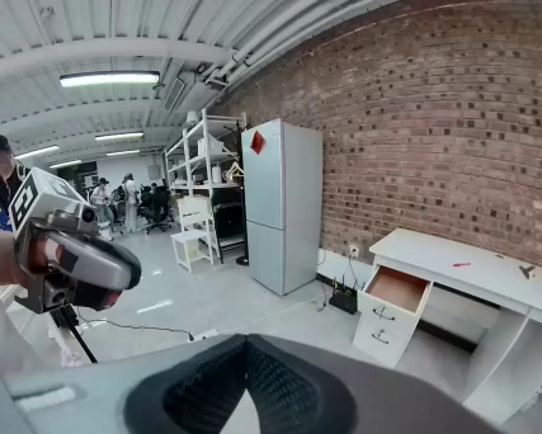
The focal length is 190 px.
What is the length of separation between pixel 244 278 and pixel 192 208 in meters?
1.043

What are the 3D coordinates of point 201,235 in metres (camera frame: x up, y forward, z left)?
(-0.232, 2.387, 0.909)

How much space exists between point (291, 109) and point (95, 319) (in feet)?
9.967

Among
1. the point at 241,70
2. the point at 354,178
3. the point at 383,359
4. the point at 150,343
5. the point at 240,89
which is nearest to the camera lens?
the point at 383,359

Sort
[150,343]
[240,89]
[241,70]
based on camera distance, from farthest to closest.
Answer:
[240,89] > [241,70] > [150,343]

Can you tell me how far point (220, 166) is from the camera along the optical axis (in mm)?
3102

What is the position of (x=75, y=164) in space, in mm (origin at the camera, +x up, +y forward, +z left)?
(1893, 4247, 6062)

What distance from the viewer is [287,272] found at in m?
1.742

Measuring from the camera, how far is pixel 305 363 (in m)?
0.071

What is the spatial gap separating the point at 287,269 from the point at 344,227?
0.675 m

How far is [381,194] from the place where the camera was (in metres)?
1.491

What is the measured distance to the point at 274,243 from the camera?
5.558 feet

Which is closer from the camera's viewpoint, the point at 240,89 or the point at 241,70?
the point at 241,70

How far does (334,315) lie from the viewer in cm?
150.2

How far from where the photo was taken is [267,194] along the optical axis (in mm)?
1658

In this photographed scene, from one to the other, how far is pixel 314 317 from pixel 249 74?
10.314 feet

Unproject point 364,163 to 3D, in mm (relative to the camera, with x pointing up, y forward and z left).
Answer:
(462, 1561, -794)

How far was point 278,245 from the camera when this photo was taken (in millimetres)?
1658

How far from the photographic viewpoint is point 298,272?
1.855 metres

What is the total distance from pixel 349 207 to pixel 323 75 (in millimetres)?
1303

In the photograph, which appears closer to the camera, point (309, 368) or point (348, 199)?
point (309, 368)

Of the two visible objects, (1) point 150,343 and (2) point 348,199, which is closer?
(1) point 150,343

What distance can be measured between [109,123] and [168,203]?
294.8 centimetres
